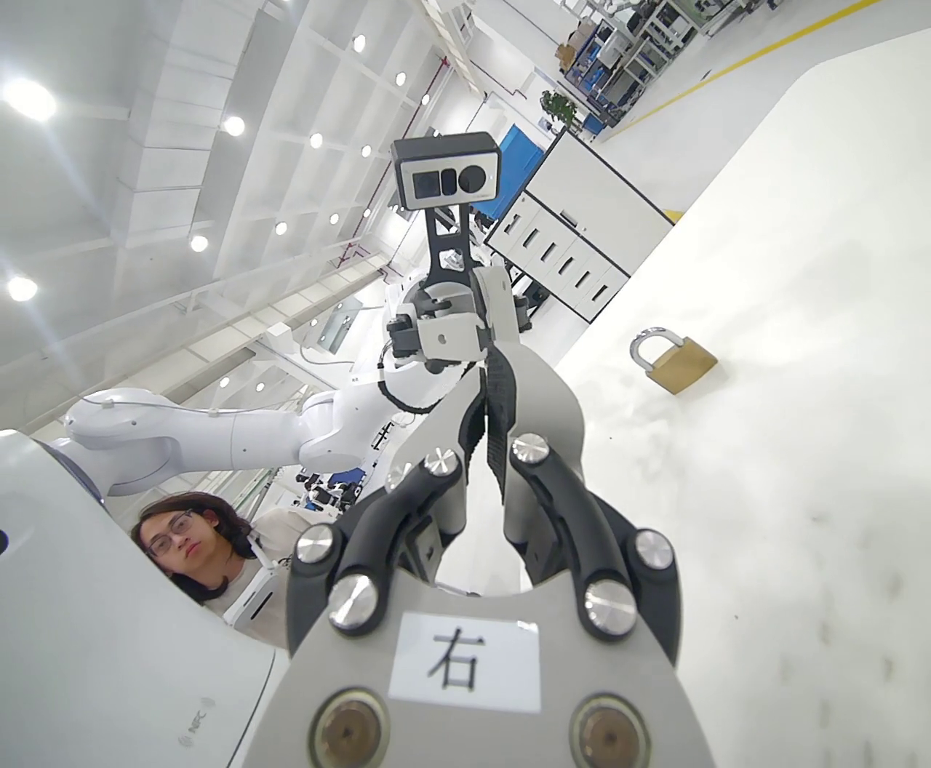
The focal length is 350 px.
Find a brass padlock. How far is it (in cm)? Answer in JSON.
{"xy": [681, 361], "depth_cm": 27.7}
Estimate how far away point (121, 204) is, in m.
2.643
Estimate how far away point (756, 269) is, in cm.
27.9
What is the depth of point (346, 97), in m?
4.161
